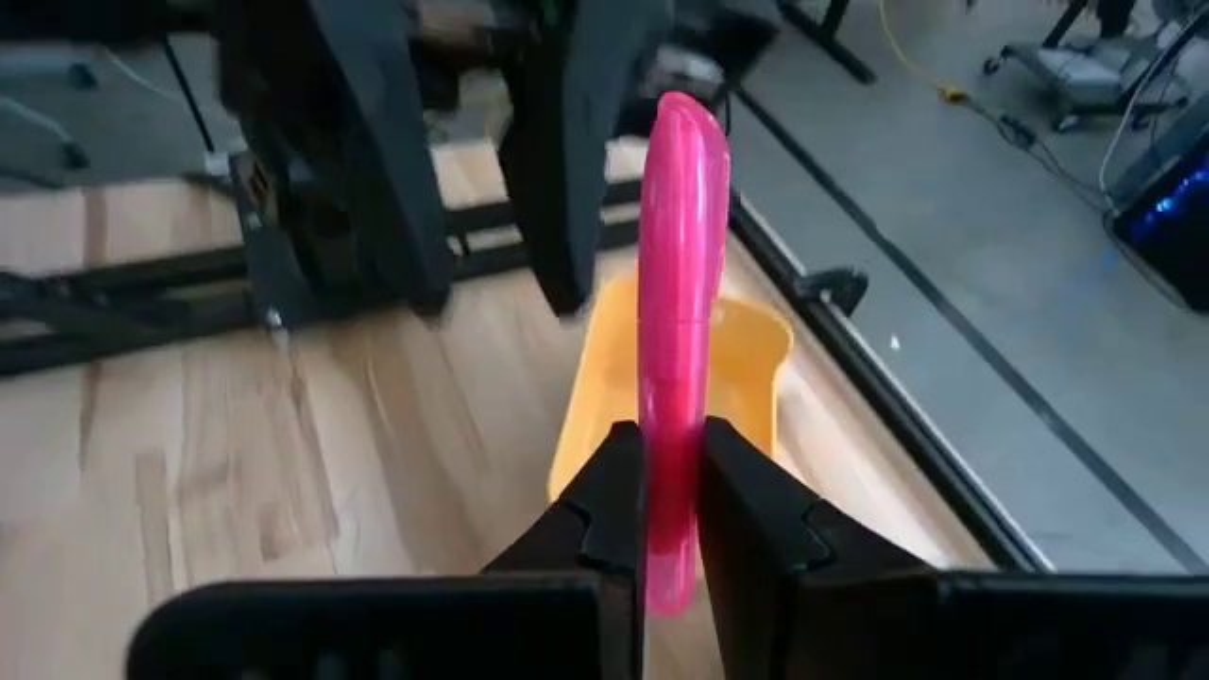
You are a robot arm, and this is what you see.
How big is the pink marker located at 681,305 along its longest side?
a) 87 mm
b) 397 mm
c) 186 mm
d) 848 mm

a)

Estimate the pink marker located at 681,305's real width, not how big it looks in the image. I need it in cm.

1.2 cm.

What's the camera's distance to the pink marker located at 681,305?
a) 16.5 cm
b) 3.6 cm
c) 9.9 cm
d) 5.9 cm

c)

